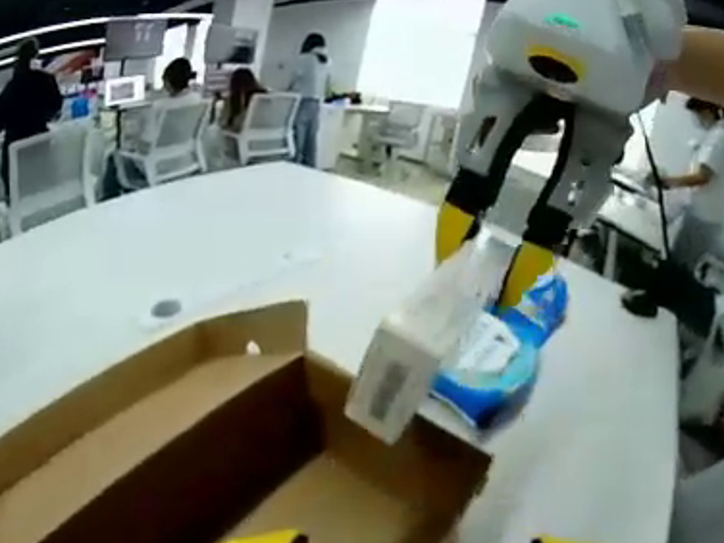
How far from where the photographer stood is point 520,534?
248mm

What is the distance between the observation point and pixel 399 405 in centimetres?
15.6

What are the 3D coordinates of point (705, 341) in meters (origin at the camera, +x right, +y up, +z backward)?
(1.376, -0.216, -1.200)

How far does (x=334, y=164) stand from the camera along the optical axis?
14.146 feet

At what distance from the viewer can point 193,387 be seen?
301mm

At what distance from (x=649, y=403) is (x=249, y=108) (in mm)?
2937

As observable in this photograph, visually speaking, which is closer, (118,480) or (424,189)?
(118,480)

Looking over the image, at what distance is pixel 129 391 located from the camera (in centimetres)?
31.8

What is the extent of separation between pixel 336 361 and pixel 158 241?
0.440 m

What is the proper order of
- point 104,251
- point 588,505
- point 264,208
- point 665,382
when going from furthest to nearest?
point 264,208, point 104,251, point 665,382, point 588,505

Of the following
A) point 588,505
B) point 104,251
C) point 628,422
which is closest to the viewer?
point 588,505

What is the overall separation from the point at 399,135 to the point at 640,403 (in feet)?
14.952

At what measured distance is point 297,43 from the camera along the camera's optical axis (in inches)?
211.38

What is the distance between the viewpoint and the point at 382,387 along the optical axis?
0.158 meters

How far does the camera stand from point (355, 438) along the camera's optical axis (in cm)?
28.2

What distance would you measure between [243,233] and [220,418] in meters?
0.518

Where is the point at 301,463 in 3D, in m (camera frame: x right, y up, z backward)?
(-0.052, -0.151, -0.299)

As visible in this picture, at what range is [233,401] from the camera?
244 mm

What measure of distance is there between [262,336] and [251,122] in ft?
9.284

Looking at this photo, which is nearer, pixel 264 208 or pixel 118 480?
pixel 118 480

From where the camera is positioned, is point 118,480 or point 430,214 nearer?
point 118,480

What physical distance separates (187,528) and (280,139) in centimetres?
315.8

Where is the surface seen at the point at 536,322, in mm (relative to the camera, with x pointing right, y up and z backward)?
(214, -59, -467)
